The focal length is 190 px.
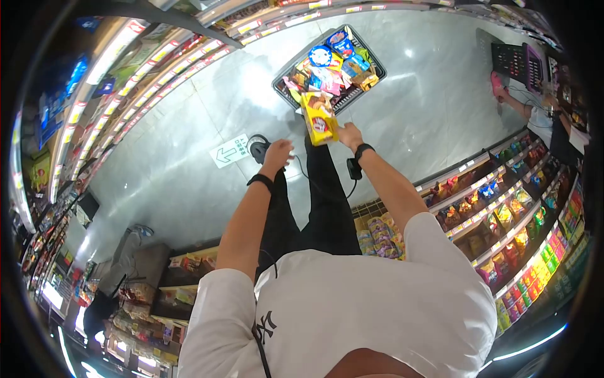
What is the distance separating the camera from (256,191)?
16.26 inches

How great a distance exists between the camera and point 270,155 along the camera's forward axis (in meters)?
0.55

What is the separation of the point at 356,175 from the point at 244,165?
3.223 ft

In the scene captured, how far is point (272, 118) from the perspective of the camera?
3.712 feet

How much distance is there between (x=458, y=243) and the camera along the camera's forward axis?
985 mm

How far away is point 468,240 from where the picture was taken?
991mm

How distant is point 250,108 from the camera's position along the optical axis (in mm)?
1102

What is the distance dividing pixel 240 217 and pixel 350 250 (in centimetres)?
38.0

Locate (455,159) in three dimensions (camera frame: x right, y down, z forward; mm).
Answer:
(1367, -260, 1317)

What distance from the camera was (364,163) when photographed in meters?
0.49

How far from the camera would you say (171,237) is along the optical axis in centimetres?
163.3

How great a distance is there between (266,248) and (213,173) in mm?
933

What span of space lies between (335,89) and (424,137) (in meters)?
0.84

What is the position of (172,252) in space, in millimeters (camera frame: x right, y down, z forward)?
(-1447, 713, 1722)

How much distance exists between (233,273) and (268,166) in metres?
0.31

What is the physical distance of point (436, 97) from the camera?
1020 millimetres

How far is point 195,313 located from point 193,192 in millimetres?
1391

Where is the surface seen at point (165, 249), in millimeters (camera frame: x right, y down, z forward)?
(-1491, 661, 1638)
